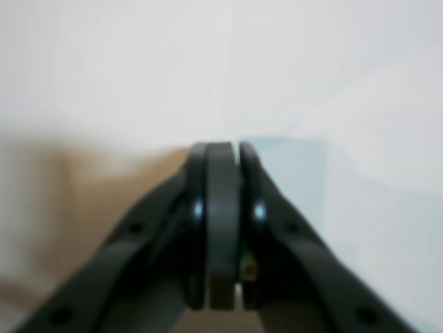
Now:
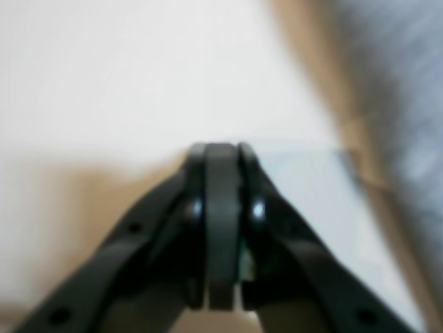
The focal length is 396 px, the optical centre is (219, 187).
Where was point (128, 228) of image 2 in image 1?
on the gripper
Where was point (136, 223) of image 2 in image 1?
on the gripper
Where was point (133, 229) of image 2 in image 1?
on the gripper
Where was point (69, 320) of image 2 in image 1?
on the gripper
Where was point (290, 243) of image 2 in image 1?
on the gripper
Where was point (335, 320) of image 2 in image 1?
on the gripper
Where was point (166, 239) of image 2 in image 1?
on the gripper
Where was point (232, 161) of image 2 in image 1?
on the gripper
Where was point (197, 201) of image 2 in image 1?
on the gripper
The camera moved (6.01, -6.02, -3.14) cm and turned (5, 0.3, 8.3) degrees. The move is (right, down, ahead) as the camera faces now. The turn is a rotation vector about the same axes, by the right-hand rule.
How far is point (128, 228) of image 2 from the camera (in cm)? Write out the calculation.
Match in image 1: it moves with the camera, so can't triangulate
Depth ≈ 8.8 cm
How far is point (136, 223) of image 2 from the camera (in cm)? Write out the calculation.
Match in image 1: it moves with the camera, so can't triangulate
Depth ≈ 8.8 cm
